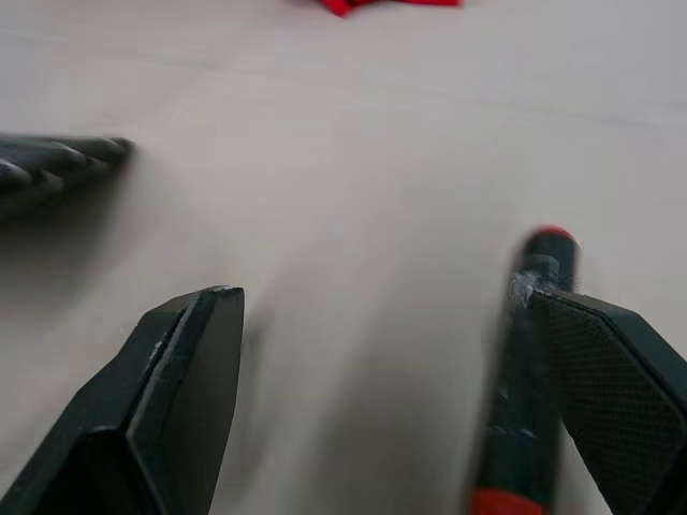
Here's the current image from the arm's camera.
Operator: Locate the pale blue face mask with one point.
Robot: Pale blue face mask not found.
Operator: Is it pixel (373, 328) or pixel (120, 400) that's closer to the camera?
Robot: Pixel (120, 400).
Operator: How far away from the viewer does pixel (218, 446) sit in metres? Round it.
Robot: ~0.08 m.
